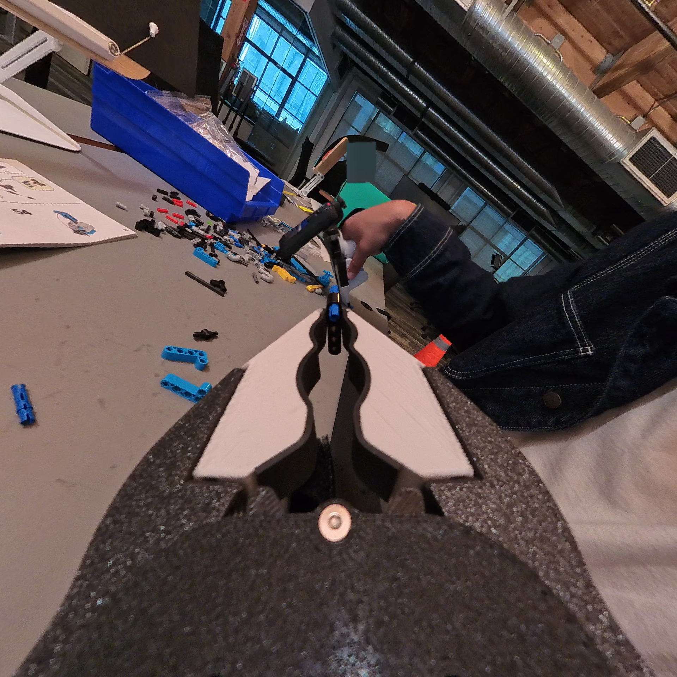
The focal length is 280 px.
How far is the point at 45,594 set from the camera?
107mm

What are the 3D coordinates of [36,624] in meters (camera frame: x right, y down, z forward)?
(-0.107, 0.102, 0.101)

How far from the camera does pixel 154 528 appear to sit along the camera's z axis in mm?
54

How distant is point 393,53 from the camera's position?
14.500 ft

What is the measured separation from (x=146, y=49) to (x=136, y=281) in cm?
35.4

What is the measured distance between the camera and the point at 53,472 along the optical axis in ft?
0.438

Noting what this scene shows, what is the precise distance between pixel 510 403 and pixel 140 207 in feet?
1.700

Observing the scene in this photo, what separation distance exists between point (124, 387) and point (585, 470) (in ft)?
1.190

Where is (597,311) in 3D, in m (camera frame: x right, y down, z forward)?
(0.262, -0.028, 0.287)

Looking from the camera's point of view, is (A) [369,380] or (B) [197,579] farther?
(A) [369,380]

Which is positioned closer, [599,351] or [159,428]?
[159,428]

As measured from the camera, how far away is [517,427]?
0.301 metres

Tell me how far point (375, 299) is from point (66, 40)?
2.155ft

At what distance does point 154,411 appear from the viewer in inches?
7.22

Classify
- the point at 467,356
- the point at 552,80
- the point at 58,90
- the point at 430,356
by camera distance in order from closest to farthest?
the point at 467,356
the point at 430,356
the point at 58,90
the point at 552,80

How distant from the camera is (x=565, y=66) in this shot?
103.28 inches

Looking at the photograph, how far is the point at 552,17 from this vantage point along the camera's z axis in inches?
115.04

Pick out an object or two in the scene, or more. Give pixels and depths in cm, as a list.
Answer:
- grey table [91,311]: 21.2 cm
- black beam [334,339]: 13.6 cm
